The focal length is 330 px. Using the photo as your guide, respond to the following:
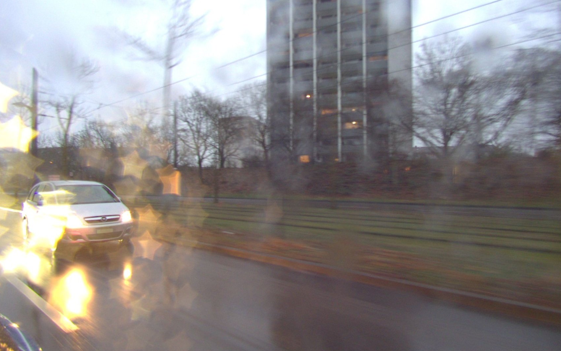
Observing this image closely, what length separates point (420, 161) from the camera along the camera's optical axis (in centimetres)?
2902

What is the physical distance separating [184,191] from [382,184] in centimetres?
2733

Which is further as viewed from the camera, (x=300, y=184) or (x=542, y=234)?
(x=300, y=184)

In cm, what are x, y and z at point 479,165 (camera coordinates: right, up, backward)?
(1541, 79, -2520)

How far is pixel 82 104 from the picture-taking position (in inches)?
653

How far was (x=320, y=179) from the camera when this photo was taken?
3303cm

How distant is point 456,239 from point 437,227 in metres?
2.28

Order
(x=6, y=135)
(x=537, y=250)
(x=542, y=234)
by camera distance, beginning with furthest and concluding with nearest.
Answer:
1. (x=6, y=135)
2. (x=542, y=234)
3. (x=537, y=250)

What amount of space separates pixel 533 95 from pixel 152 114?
29.5 meters

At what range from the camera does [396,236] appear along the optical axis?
8224 millimetres

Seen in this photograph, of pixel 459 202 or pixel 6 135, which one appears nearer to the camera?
pixel 459 202

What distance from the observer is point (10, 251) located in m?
7.68

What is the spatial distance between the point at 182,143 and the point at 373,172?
25680 millimetres

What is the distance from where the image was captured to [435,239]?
764 centimetres

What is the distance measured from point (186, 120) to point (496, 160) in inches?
1407

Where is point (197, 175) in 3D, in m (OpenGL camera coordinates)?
(-12.10, -0.07, -48.39)

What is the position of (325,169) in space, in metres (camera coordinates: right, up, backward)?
(4.87, 0.68, -35.34)

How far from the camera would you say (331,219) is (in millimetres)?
12671

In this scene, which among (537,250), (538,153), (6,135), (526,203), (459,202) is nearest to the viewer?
(537,250)

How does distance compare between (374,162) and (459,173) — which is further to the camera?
(374,162)

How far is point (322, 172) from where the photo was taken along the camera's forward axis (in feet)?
111

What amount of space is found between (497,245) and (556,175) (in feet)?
63.6

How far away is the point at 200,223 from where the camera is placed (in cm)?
1122
